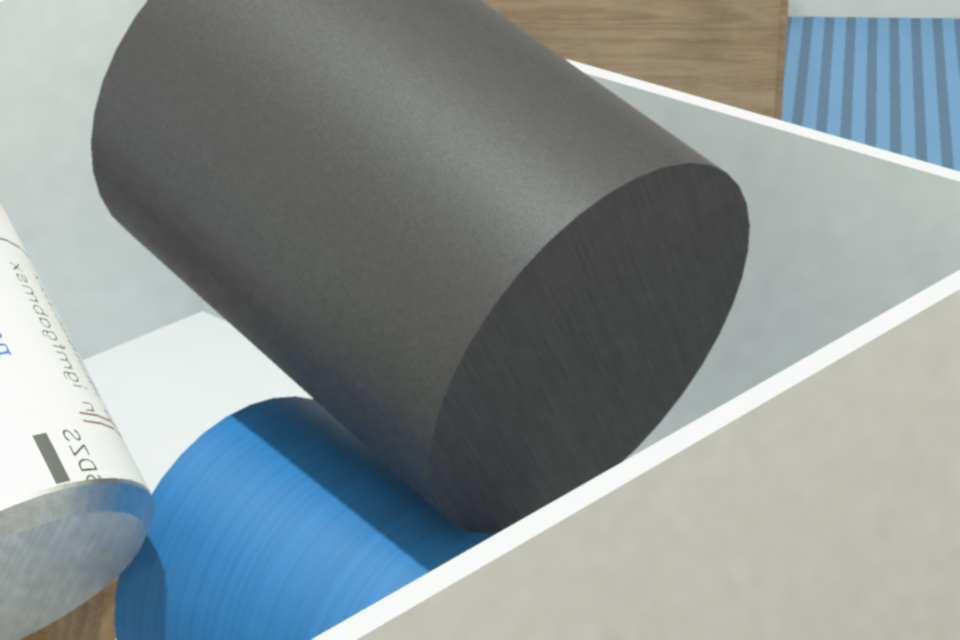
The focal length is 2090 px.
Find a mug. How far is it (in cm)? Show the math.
Position in the image: (426, 231)
Endpoints: (270, 359), (549, 49)
Span in pixels = sqrt((549 - 270)**2 + (359 - 49)**2) = 417 px
True span ~ 8.4 cm
Depth = focal length * true span / span in pixels = 2090 * 8.4 / 417 = 42.1 cm
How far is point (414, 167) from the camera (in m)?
0.390
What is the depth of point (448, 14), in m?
0.417
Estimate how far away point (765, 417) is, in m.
0.365
